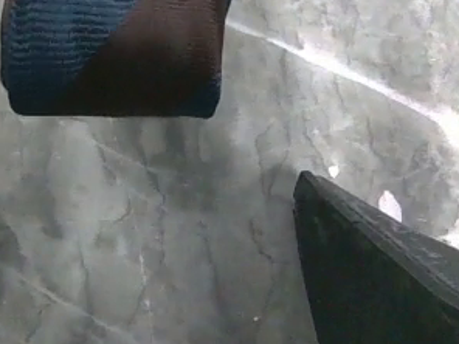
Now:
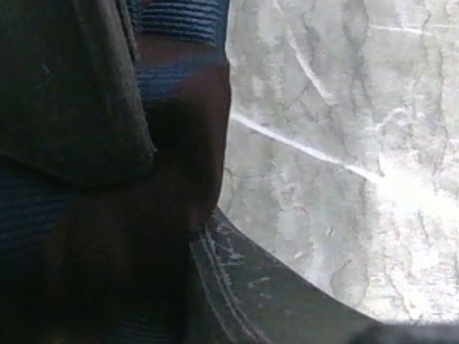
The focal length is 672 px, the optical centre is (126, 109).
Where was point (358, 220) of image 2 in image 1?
[280, 87]
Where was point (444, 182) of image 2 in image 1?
[356, 53]
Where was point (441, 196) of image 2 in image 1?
[353, 65]
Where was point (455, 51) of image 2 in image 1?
out of view
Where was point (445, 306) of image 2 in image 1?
[361, 163]
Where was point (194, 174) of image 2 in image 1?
moved
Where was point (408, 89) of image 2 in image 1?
out of view
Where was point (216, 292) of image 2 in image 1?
on the gripper
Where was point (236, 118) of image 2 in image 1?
out of view
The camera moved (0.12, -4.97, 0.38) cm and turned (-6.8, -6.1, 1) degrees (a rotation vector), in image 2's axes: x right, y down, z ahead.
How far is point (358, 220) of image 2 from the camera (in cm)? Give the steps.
In image 1: (280, 87)
Lens distortion: small
With the camera's turn undone = (280, 87) rotated by (6.8, 6.1, -1) degrees = (359, 1)
Parallax in y = 1 − 220 = -219 px
Pixels from centre = 1 − 109 = -108 px
Depth = (focal length × move down − pixels from centre × move ahead) / parallax = (672 × (-4.97) − (-108) × 0.38) / (-219) = (-3339.84 − (-41.04)) / (-219) = -3298.8 / (-219) = 15.1 cm
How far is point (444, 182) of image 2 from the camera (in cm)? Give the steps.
In image 1: (356, 53)
Lens distortion: small
With the camera's turn undone = (356, 53) rotated by (6.8, 6.1, -1) degrees = (443, -38)
Parallax in y = -38 − 182 = -220 px
Pixels from centre = -38 − 109 = -147 px
Depth = (focal length × move down − pixels from centre × move ahead) / parallax = (672 × (-4.97) − (-147) × 0.38) / (-220) = (-3339.84 − (-55.86)) / (-220) = -3283.98 / (-220) = 14.9 cm
